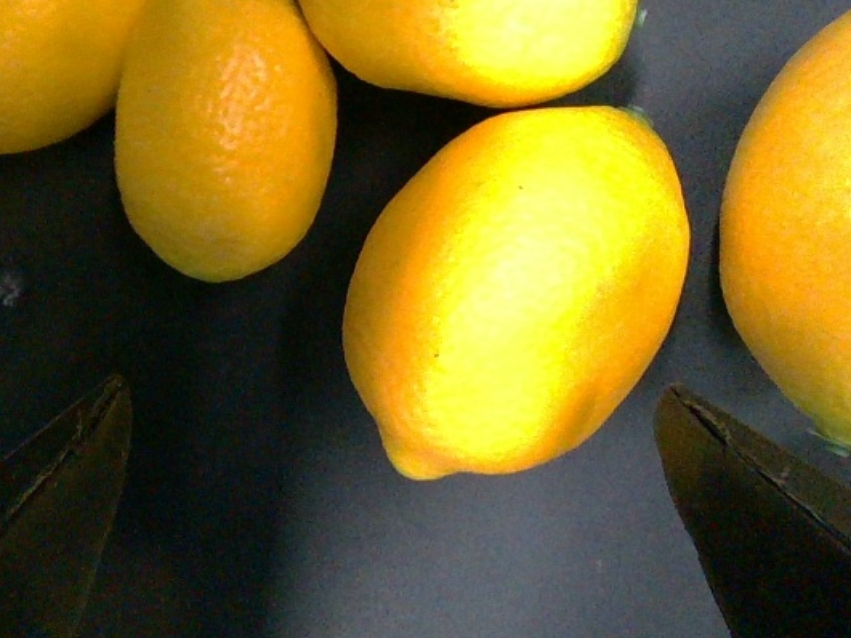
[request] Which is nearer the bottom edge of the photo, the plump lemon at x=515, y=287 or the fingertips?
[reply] the fingertips
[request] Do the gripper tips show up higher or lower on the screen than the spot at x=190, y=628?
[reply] higher
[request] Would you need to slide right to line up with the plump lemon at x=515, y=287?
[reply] yes
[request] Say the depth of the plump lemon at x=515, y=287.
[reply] 11.6 cm
